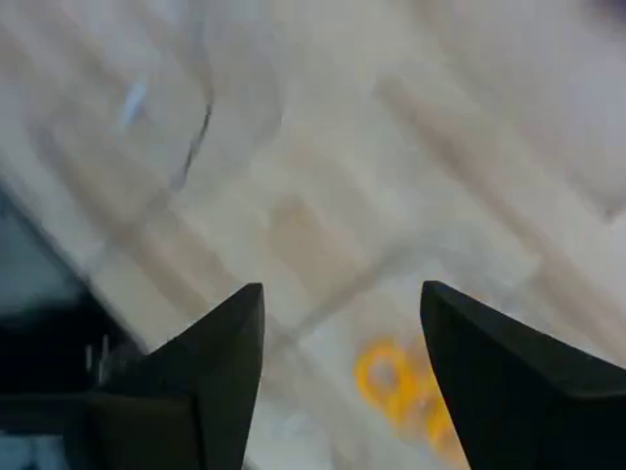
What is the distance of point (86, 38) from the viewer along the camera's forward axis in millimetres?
347

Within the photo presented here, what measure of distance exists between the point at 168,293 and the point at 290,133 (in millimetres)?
189

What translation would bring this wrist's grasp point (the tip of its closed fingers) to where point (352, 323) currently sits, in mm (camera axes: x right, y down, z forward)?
(20, 49, 214)

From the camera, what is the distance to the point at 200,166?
33.8 centimetres

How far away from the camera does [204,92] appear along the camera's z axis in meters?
0.32

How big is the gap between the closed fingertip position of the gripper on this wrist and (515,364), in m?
0.05

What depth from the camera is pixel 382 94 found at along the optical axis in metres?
0.27

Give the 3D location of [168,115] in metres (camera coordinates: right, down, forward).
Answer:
(-0.115, -0.095, 0.337)

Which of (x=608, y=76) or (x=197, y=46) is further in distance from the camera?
(x=197, y=46)

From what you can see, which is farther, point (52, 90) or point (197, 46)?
point (52, 90)

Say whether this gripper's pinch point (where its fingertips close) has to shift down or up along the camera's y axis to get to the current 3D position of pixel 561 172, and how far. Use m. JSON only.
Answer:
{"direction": "up", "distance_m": 0.054}

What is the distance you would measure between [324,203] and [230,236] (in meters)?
0.09

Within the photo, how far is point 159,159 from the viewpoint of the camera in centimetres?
35.1

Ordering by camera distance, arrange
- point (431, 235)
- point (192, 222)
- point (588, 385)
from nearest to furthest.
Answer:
point (588, 385), point (431, 235), point (192, 222)

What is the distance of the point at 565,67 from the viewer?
0.23 m

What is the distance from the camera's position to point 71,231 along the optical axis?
41.2 cm

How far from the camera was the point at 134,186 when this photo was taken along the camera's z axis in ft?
1.21

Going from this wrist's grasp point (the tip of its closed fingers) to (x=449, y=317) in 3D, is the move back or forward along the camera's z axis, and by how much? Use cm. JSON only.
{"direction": "back", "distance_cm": 2.0}

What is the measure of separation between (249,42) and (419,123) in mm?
132

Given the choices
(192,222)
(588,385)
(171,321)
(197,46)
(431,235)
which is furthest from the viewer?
(171,321)

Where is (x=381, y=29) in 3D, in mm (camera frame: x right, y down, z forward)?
(43, -128, 263)

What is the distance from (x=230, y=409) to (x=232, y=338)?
0.01 meters

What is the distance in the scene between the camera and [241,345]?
80 mm

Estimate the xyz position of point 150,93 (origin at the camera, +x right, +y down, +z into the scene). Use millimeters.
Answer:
(-130, -113, 338)

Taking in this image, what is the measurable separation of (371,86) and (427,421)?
0.801 ft

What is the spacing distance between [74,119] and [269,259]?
0.22 metres
